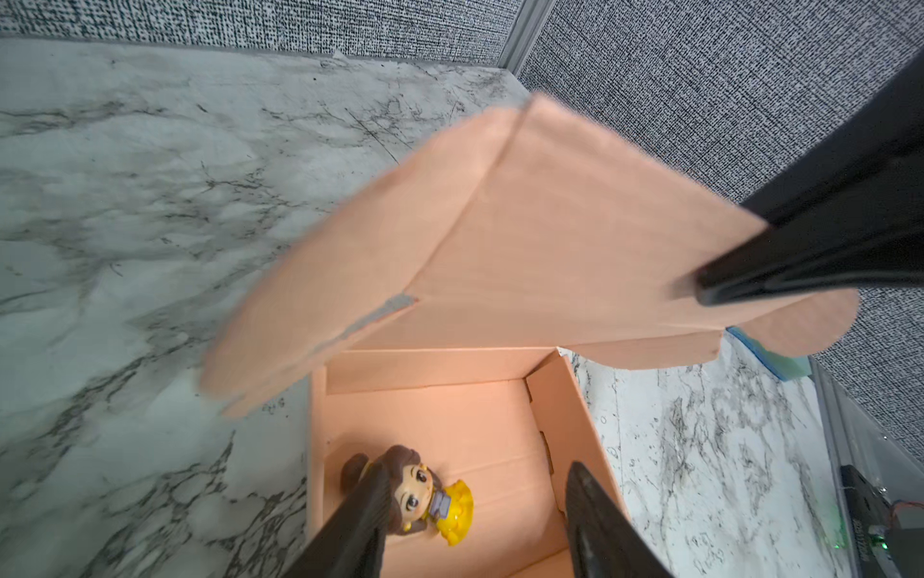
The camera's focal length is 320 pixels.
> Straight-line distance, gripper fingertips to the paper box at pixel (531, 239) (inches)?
2.9in.
